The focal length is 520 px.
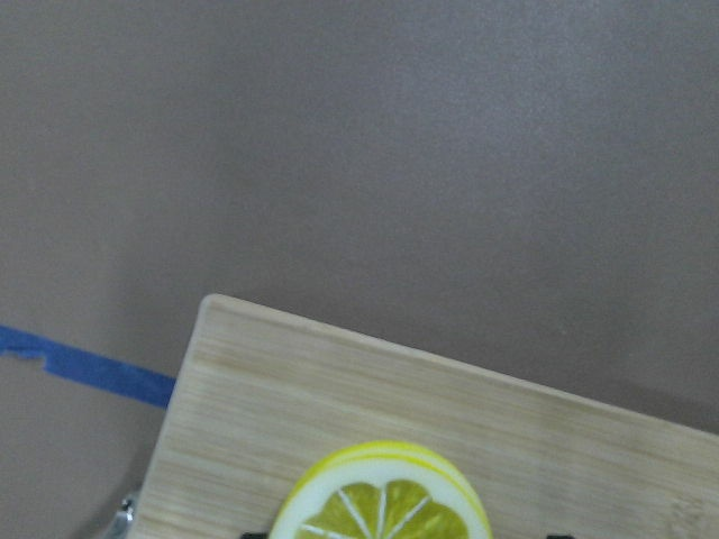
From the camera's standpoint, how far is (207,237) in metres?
0.17

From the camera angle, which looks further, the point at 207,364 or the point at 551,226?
the point at 551,226

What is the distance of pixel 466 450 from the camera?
0.15 meters

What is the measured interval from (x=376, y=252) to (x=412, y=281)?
1.5 cm

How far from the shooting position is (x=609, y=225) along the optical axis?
0.18m

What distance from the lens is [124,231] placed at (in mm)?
170

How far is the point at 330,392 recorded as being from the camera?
5.90 inches

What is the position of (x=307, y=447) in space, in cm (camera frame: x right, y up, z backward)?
(-1.5, -5.1, -14.8)

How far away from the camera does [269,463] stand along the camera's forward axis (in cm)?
14.7

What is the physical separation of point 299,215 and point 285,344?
46mm

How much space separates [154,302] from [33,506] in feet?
0.24

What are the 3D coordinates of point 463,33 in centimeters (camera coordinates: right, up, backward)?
(3.6, 8.2, -18.2)

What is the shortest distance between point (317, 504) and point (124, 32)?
16.3 centimetres

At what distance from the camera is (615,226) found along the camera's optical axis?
0.18m

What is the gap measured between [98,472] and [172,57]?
0.451 ft

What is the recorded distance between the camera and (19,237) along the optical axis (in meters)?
0.17

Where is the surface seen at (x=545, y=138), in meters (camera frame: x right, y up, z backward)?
(0.064, 0.045, -0.179)

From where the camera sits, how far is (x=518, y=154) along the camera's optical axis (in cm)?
17.8

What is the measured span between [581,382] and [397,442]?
0.07m

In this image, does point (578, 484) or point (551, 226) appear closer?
point (578, 484)

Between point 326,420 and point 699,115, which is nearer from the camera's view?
point 326,420
